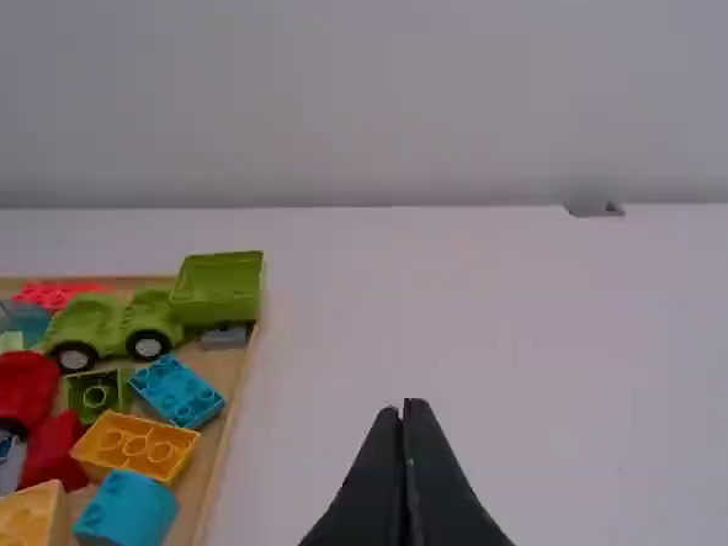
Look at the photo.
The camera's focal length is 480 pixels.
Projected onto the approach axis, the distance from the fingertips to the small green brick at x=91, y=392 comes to 16.3 cm.
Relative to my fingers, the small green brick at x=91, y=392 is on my left.
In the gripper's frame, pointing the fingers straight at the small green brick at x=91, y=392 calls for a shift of 19.8 cm to the left and 13.9 cm down.
